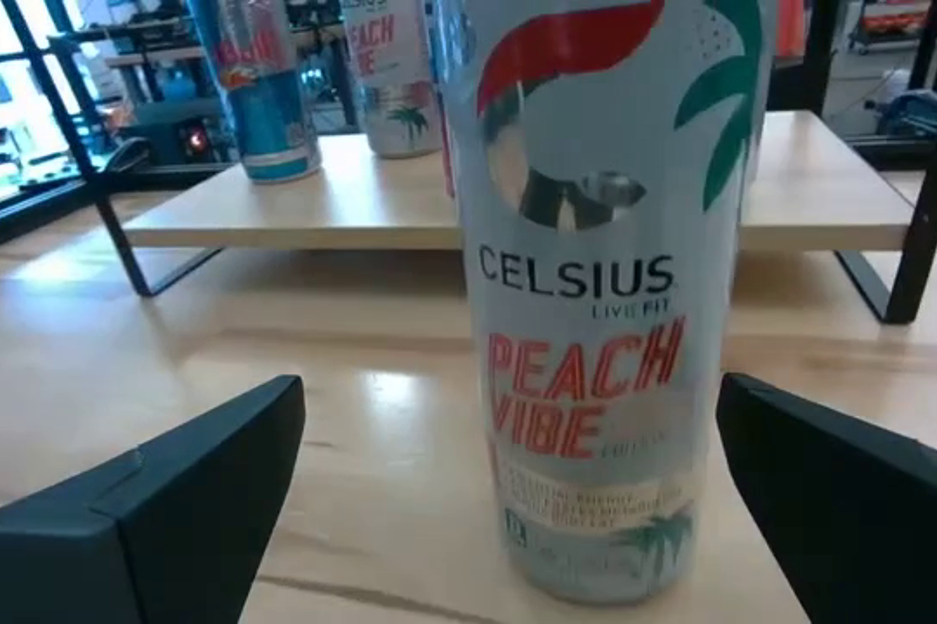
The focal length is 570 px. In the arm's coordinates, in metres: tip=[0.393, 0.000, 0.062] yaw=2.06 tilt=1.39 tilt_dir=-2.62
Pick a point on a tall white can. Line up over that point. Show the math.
Tall white can: at (403, 123)
Where the gripper would land: below the image
Error right in the image ≈ -0.058 m
Error up in the image ≈ 0.297 m
Image right, in the arm's axes = (cos(yaw), sin(yaw)) = (cos(2.06), sin(2.06)) = (-0.470, 0.883)
Image up, in the arm's axes = (-sin(yaw), cos(yaw)) = (-0.883, -0.470)
Move = error right × image right + error up × image up = -0.058 × (-0.470, 0.883) + 0.297 × (-0.883, -0.470) = (-0.235, -0.191) m
New position = tip + move = (0.393, 0.000) + (-0.235, -0.191) = (0.158, -0.191) m
Distance to move = √((-0.235)² + (-0.191)²) = 0.303 m
Lined up before the move (within 0.02 m)? 0.303 ≥ 0.02, so no
